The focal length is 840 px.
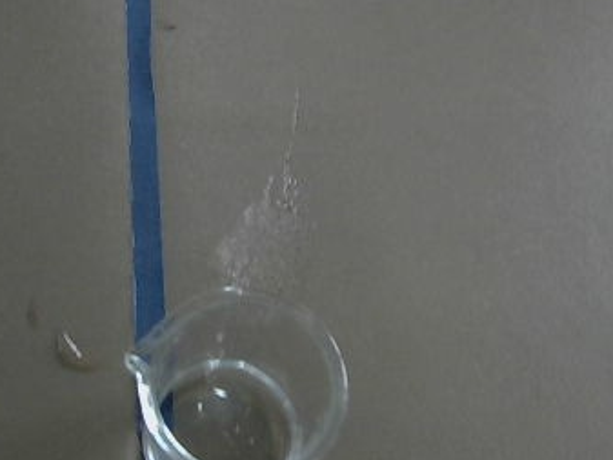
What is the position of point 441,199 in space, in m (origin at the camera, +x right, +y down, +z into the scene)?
(0.048, -0.011, 0.307)

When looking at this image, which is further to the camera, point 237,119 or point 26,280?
point 237,119

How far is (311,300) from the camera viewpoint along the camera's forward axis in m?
0.279

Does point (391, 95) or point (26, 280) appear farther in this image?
point (391, 95)

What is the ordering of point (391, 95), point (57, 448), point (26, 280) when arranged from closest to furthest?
point (57, 448) < point (26, 280) < point (391, 95)

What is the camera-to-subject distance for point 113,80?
30.5cm

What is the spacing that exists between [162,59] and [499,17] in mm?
143

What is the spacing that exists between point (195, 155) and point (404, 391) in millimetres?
108

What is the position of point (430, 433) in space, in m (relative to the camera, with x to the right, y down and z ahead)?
(0.038, 0.063, 0.266)

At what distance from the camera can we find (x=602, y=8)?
37.0 centimetres

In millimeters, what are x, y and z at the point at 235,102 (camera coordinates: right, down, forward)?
(-26, -47, 310)

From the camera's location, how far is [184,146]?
0.298m

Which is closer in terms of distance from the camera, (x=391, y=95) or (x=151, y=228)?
(x=151, y=228)

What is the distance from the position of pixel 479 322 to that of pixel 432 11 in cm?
13.7

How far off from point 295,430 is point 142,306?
6.1cm

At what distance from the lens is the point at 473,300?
29.1 cm

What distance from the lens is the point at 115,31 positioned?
0.315m

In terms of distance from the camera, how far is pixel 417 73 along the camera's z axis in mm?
333

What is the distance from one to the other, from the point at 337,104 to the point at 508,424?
0.129 metres

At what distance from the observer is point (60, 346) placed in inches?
10.04

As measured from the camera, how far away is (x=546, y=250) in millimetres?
306

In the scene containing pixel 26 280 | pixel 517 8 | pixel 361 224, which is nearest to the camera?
pixel 26 280

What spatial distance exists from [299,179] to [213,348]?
2.79 inches
